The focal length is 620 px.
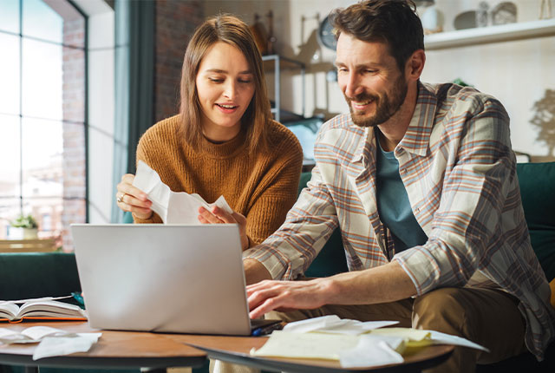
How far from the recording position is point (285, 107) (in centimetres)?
525

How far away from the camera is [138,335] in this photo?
1.07 m

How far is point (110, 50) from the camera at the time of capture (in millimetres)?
4684

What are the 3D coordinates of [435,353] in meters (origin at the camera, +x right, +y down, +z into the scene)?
(0.22, 0.24, 0.88)

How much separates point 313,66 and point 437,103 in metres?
3.64

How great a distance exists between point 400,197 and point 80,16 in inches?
153

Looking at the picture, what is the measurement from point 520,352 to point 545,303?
0.43 ft

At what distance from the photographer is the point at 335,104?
16.4 feet

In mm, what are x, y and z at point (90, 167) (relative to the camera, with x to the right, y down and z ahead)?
(-1410, -141, 4711)

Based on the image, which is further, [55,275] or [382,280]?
[55,275]

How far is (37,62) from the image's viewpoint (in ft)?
14.8

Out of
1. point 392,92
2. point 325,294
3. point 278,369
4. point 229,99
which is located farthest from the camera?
point 229,99

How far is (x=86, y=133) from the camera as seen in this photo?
15.5ft

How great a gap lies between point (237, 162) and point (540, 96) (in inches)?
119

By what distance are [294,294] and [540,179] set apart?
114 centimetres

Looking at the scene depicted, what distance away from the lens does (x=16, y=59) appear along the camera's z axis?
432 centimetres

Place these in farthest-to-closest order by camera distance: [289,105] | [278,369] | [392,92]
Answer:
[289,105], [392,92], [278,369]

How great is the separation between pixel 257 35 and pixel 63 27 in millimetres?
1485

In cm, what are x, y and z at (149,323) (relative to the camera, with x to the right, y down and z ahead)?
(-22, 24, 109)

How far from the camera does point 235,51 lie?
74.7 inches

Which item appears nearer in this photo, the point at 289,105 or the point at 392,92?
the point at 392,92

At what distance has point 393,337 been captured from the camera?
35.8 inches
